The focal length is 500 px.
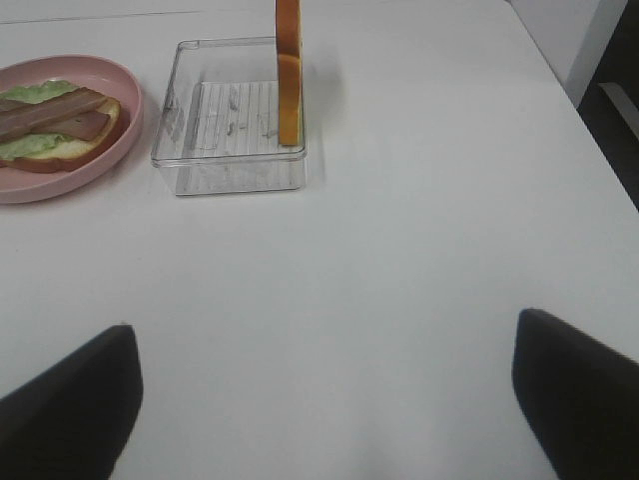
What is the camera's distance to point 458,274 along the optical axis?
15.45 inches

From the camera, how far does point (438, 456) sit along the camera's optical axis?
0.307m

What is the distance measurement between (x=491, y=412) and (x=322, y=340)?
0.393 feet

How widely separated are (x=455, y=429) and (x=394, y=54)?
43.0 cm

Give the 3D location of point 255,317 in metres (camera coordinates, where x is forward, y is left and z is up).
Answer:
(0.373, 0.048, -0.071)

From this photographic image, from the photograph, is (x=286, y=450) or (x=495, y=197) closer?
(x=286, y=450)

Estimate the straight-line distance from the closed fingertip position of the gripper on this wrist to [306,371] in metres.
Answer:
0.235

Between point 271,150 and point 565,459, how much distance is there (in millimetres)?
419

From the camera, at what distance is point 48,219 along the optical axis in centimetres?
44.2

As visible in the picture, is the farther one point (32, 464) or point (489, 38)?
point (489, 38)

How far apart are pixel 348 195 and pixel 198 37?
33.5 cm

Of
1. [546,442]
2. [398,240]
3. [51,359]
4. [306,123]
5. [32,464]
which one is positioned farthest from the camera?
[306,123]

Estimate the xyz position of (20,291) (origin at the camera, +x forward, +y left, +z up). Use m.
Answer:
(0.394, 0.233, -0.054)

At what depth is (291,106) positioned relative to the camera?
454 mm

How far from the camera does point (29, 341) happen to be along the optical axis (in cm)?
36.6

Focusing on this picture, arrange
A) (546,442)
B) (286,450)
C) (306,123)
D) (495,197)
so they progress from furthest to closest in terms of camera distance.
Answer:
(306,123) → (495,197) → (286,450) → (546,442)

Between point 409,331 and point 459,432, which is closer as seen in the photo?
point 459,432

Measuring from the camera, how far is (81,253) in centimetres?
41.6

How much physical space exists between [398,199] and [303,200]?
0.281ft

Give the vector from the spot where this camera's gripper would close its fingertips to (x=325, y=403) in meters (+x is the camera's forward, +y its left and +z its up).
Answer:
(0.210, -0.004, -0.088)

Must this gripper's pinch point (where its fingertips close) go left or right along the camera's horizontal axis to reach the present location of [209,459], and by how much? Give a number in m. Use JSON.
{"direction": "left", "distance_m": 0.068}

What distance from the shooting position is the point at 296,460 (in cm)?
30.8

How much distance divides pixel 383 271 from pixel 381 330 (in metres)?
0.052

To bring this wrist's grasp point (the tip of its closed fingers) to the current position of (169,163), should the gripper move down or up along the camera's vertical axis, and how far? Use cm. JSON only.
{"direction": "up", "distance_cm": 8.1}

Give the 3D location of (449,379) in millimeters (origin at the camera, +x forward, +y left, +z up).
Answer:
(338, -88, -105)

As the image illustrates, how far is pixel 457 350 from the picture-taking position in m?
0.351

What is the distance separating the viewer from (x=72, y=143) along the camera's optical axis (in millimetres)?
468
